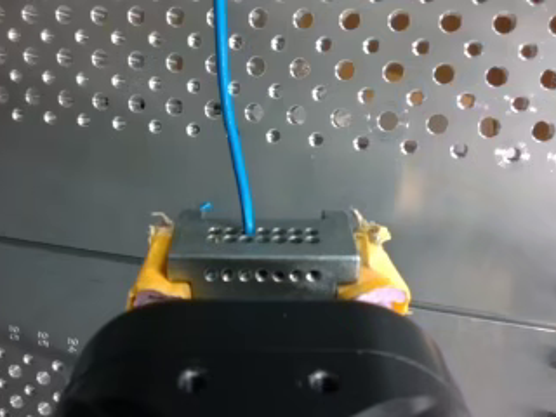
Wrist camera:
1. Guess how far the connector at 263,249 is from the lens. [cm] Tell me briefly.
I'd estimate 11.6 cm.
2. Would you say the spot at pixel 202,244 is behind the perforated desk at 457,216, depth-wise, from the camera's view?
No
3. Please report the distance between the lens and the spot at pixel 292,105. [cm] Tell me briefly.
Maybe 23.4 cm.
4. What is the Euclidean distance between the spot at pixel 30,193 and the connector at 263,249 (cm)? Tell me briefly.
Roughly 20.9 cm.
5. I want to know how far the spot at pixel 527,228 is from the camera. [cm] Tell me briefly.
That's 21.9 cm.
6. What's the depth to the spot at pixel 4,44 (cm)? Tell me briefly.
That's 26.6 cm.
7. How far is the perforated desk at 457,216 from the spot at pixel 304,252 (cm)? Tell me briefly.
I get 13.1 cm.
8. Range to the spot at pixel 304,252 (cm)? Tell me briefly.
11.5 cm from the camera.
